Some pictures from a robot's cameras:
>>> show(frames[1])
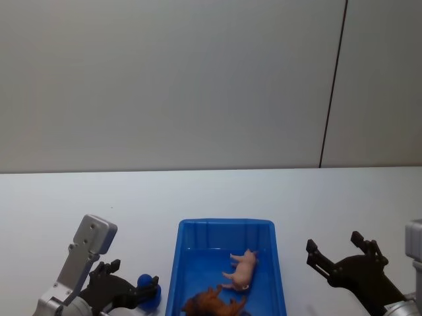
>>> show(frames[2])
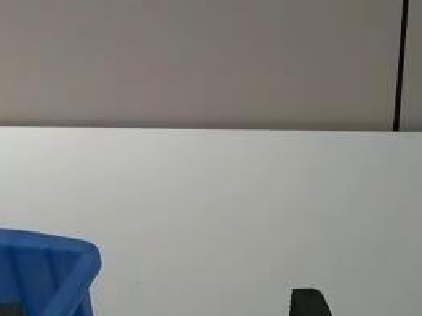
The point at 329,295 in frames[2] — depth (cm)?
38.7 centimetres
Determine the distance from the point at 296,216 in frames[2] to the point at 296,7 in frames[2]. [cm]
17.8 centimetres
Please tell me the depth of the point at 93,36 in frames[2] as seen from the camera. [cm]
56.8 centimetres
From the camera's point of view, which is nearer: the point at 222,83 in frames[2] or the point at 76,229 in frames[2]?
The point at 76,229 in frames[2]
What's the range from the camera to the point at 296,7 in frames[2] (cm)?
52.5 centimetres
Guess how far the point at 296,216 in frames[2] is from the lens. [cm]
46.0 centimetres
